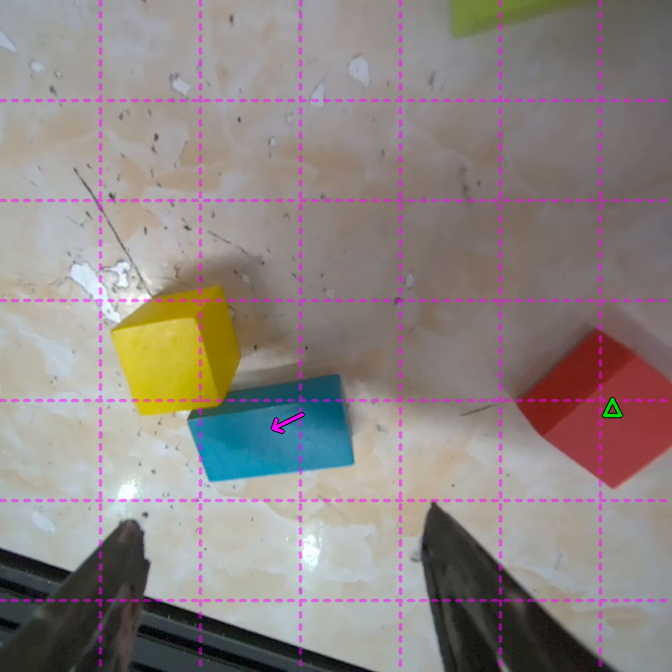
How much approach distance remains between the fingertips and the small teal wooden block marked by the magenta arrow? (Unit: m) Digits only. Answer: 0.03
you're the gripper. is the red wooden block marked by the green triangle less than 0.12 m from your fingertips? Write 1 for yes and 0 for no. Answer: 1
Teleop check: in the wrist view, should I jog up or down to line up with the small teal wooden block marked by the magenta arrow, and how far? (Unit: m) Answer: up 0.01
